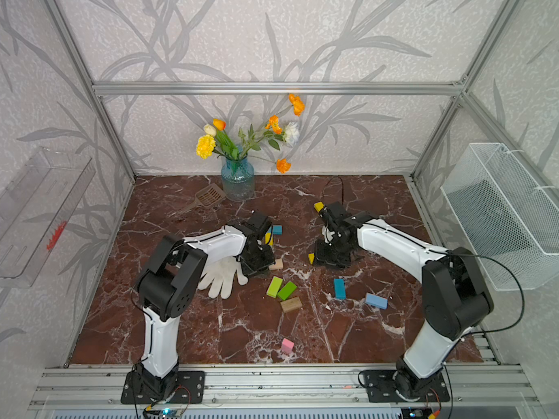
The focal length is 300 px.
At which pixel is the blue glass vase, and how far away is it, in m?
(239, 187), 1.068 m
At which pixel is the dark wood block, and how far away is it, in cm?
(293, 303), 88.2 cm
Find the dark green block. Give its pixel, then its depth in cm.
(286, 292), 90.7 cm
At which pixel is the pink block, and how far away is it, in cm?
(287, 345), 76.8 cm
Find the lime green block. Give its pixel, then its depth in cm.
(276, 283), 92.5 cm
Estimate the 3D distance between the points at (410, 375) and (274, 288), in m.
0.404
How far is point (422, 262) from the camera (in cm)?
51.0
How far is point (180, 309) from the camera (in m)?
0.533
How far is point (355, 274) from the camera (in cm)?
95.5
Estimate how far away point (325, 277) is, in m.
0.950
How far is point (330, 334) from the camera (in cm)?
83.8
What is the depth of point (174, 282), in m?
0.520
